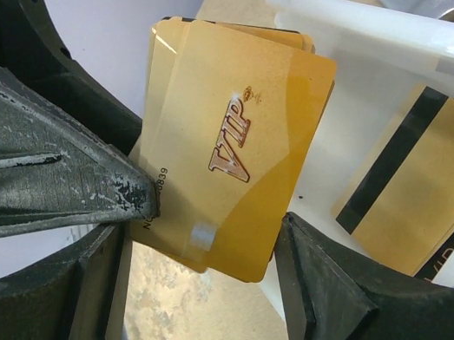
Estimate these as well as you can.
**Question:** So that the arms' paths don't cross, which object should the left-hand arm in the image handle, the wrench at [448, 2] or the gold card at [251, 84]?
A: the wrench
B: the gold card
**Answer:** B

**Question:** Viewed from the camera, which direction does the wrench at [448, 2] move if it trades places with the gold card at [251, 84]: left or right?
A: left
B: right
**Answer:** A

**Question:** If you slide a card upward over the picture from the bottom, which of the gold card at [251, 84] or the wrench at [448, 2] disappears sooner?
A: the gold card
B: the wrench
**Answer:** A

